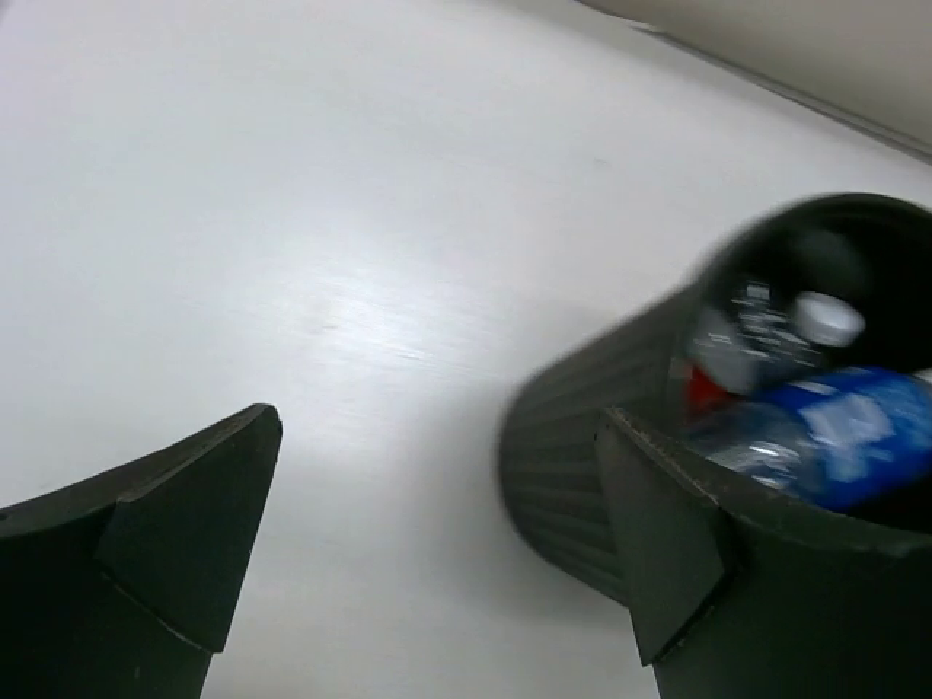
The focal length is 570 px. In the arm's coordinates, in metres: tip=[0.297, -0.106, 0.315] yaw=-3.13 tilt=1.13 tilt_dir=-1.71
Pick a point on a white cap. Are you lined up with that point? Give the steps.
White cap: at (826, 321)
Going straight down, the gripper lands at: (322, 461)
Offset right in the image: about 0.254 m
Offset up in the image: about 0.074 m
Image right, in the arm's axes = (cos(yaw), sin(yaw)) = (cos(-3.13), sin(-3.13)) = (-1.000, -0.012)
Image up, in the arm's axes = (-sin(yaw), cos(yaw)) = (0.012, -1.000)
Move = offset right * image right + offset up * image up = 0.254 * (-1.000, -0.012) + 0.074 * (0.012, -1.000) = (-0.253, -0.077) m
New position = tip + move = (0.297, -0.106) + (-0.253, -0.077) = (0.044, -0.183) m
Length of the move = sqrt((-0.253)^2 + (-0.077)^2) = 0.264 m
Lined up (within 0.02 m)? 0.264 >= 0.02, so no
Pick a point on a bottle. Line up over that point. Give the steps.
Bottle: at (839, 437)
Going straight down, the gripper lands at: (322, 461)
Offset right in the image: about 0.214 m
Offset up in the image: about 0.006 m
Image right, in the arm's axes = (cos(yaw), sin(yaw)) = (cos(-3.13), sin(-3.13)) = (-1.000, -0.012)
Image up, in the arm's axes = (-sin(yaw), cos(yaw)) = (0.012, -1.000)
Move = offset right * image right + offset up * image up = 0.214 * (-1.000, -0.012) + 0.006 * (0.012, -1.000) = (-0.214, -0.009) m
New position = tip + move = (0.297, -0.106) + (-0.214, -0.009) = (0.083, -0.115) m
Length of the move = sqrt((-0.214)^2 + (-0.009)^2) = 0.214 m
Already lined up (within 0.02 m)? 0.214 >= 0.02, so no
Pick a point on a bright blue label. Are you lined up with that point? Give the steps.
Bright blue label: at (865, 414)
Going straight down, the gripper lands at: (322, 461)
Offset right in the image: about 0.231 m
Offset up in the image: about 0.017 m
Image right, in the arm's axes = (cos(yaw), sin(yaw)) = (cos(-3.13), sin(-3.13)) = (-1.000, -0.012)
Image up, in the arm's axes = (-sin(yaw), cos(yaw)) = (0.012, -1.000)
Move = offset right * image right + offset up * image up = 0.231 * (-1.000, -0.012) + 0.017 * (0.012, -1.000) = (-0.231, -0.020) m
New position = tip + move = (0.297, -0.106) + (-0.231, -0.020) = (0.066, -0.126) m
Length of the move = sqrt((-0.231)^2 + (-0.020)^2) = 0.232 m
Lined up (within 0.02 m)? 0.232 >= 0.02, so no
